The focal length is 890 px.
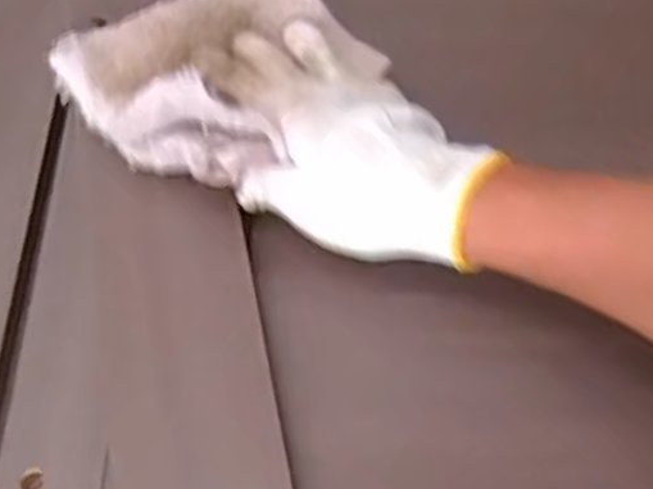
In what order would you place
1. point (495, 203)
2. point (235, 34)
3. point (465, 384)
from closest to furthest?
point (495, 203) → point (465, 384) → point (235, 34)

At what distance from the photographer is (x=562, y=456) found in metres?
0.441

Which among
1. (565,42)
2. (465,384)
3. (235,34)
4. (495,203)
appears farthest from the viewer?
(565,42)

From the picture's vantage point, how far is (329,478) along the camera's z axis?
429mm

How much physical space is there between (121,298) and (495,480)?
0.685 feet

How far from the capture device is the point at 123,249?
0.467 m

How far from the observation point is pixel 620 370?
46.0 cm

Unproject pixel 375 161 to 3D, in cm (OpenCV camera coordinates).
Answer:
(2.4, -4.0, 42.8)

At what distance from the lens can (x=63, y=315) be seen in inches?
18.01

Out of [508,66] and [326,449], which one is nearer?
[326,449]

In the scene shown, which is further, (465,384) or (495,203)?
(465,384)

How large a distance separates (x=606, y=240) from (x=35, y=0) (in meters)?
0.374

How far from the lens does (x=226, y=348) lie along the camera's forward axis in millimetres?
446

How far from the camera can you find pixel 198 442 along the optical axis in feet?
1.409

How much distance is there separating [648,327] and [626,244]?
44 mm

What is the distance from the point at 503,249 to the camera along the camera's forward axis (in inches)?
16.17

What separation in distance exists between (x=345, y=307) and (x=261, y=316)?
0.142 ft

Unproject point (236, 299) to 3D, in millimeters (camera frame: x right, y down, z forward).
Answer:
(-45, 28, 455)

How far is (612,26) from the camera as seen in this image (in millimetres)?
577

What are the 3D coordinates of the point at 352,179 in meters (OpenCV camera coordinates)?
(0.013, -0.032, 0.433)

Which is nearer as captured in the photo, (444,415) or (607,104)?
(444,415)

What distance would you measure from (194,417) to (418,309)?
125mm

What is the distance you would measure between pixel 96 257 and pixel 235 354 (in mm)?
90
